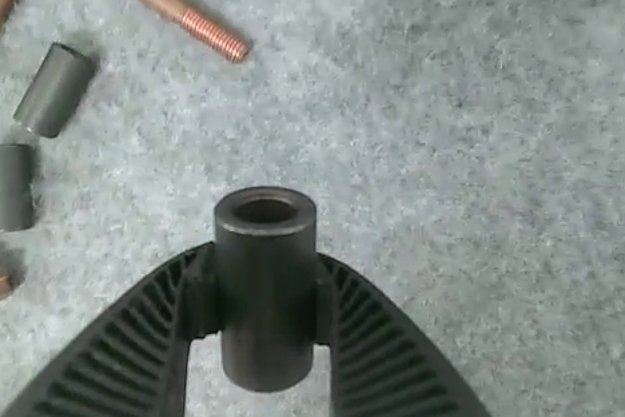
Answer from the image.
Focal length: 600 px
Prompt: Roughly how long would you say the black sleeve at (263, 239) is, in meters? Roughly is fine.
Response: Approx. 0.04 meters

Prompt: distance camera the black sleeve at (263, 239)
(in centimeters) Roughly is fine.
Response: Approx. 11 centimeters

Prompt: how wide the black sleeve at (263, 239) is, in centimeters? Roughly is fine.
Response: Approx. 2 centimeters

